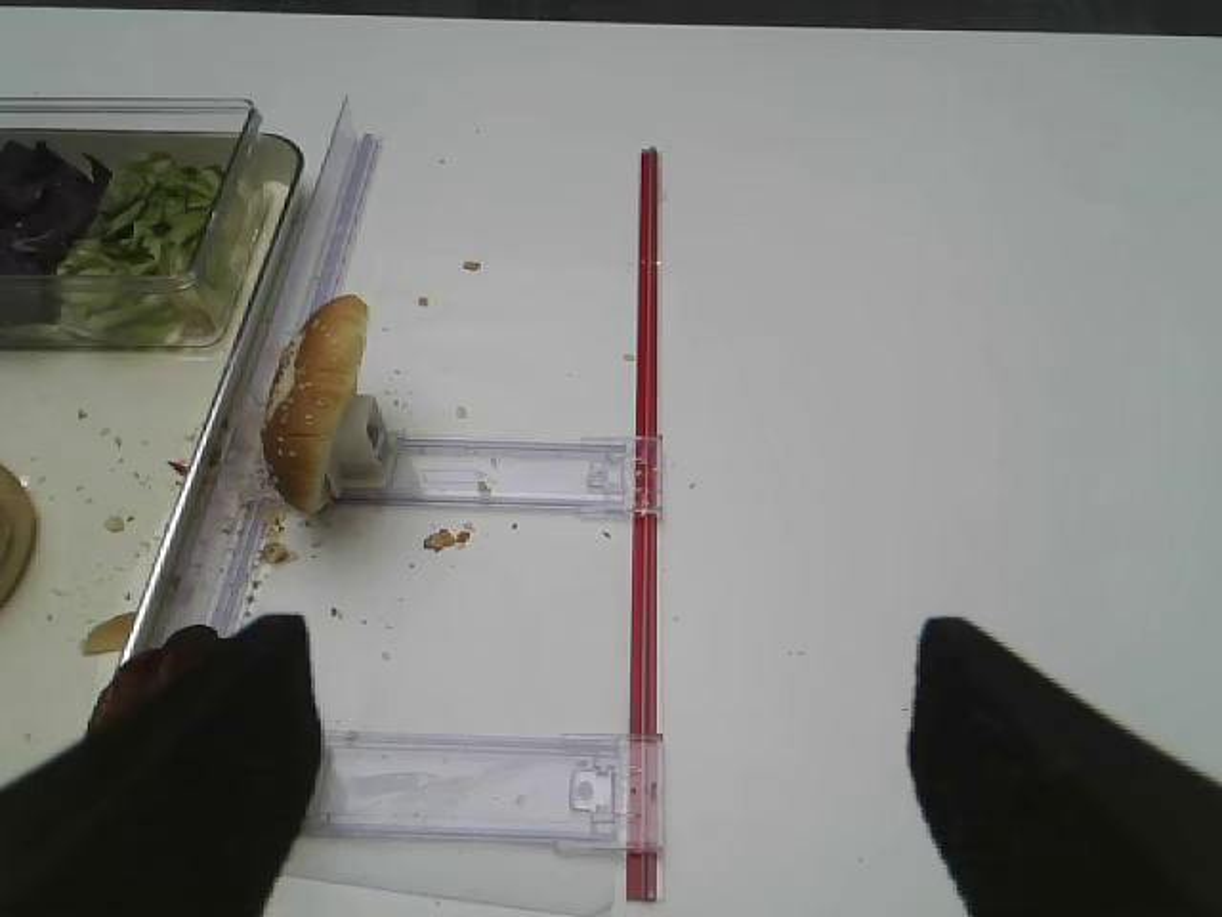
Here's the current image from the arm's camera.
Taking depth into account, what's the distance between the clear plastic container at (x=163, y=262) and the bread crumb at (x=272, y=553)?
16.6 cm
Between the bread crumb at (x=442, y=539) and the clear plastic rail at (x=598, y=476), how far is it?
7.3 cm
